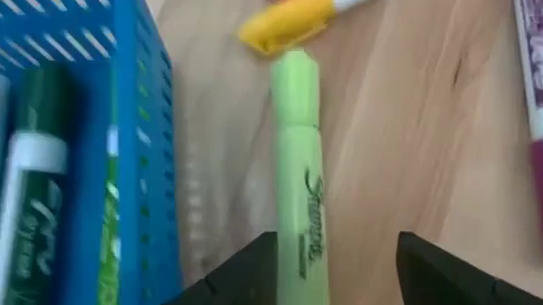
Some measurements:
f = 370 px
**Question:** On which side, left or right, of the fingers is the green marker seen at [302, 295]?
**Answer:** Left.

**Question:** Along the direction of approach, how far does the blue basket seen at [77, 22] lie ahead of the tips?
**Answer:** 1.4 inches.

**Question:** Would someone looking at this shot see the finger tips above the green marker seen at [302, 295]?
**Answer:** Yes.

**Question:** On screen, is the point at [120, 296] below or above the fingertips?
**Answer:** Below.

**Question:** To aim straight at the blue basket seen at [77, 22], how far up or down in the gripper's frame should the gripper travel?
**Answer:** 2.6 inches up.

